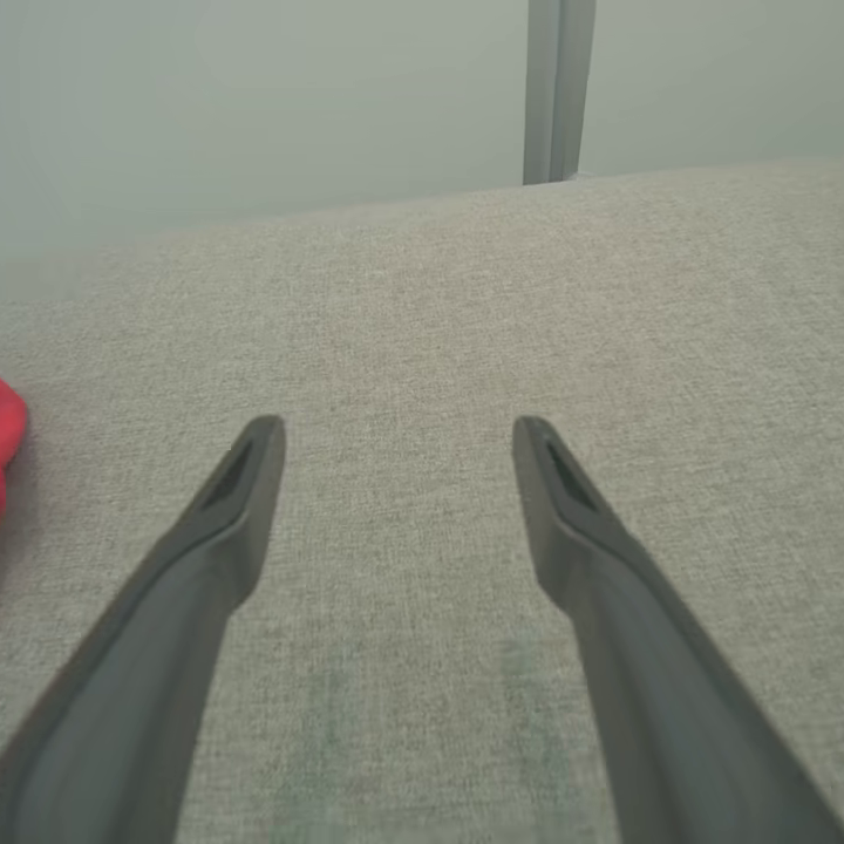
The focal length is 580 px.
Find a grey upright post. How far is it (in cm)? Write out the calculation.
Pixel: (558, 87)
Edge pixels: (526, 91), (585, 93)
Size in the image = √((585 − 526)² + (93 − 91)²) = 59 px
Real size ≈ 5.9 cm
Depth = focal length × real size / size in the image = 580 × 5.9 / 59 = 58.0 cm
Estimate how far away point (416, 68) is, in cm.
53.6
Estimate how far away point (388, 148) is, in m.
0.581
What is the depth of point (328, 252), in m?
0.303
